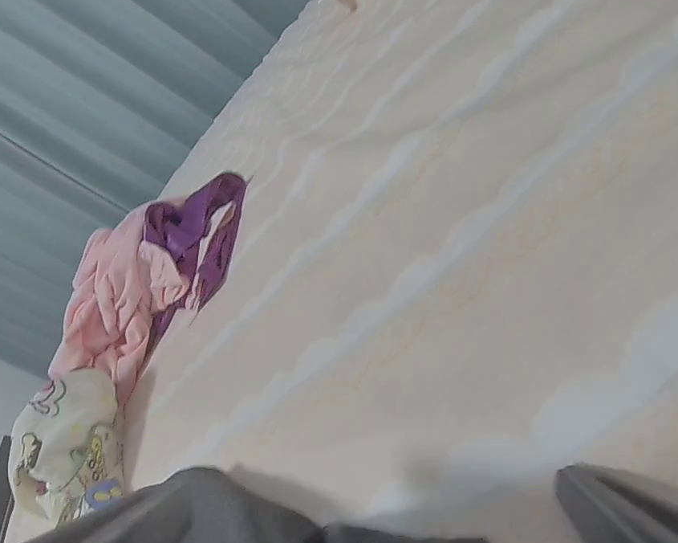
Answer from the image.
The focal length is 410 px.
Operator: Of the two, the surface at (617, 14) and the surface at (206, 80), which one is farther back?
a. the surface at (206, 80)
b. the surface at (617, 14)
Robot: a. the surface at (206, 80)
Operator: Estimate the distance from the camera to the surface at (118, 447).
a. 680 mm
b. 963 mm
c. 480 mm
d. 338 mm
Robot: d. 338 mm
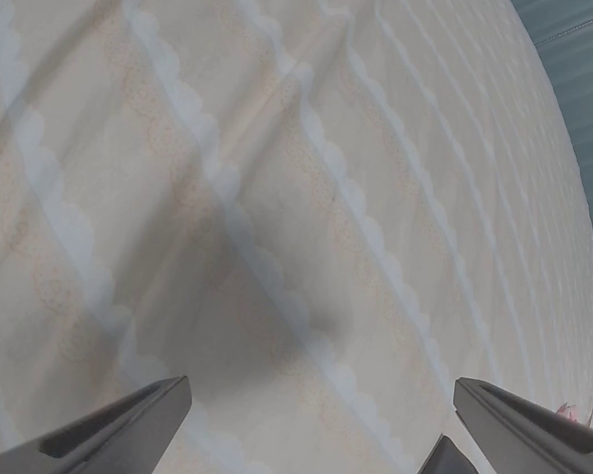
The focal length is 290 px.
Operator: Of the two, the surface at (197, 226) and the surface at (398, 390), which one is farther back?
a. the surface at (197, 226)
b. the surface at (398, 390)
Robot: b. the surface at (398, 390)
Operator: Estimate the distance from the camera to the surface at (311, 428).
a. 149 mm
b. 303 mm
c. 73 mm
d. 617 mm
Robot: a. 149 mm
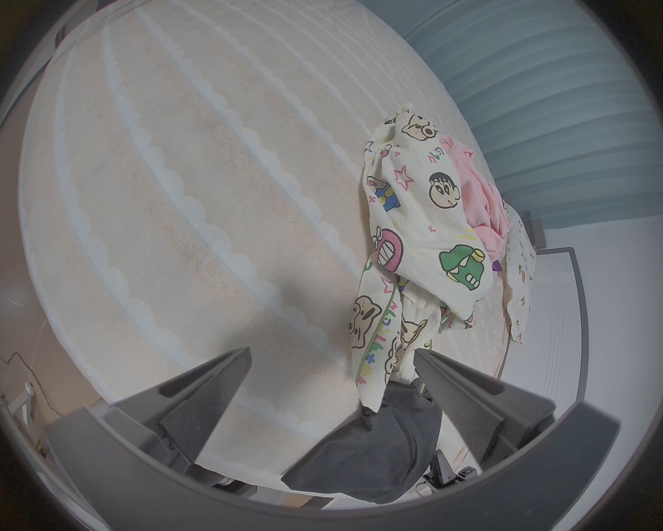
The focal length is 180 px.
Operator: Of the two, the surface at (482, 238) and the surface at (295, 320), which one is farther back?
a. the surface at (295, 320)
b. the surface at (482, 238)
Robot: b. the surface at (482, 238)
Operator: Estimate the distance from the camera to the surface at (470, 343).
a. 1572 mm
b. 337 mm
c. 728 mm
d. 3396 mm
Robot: b. 337 mm
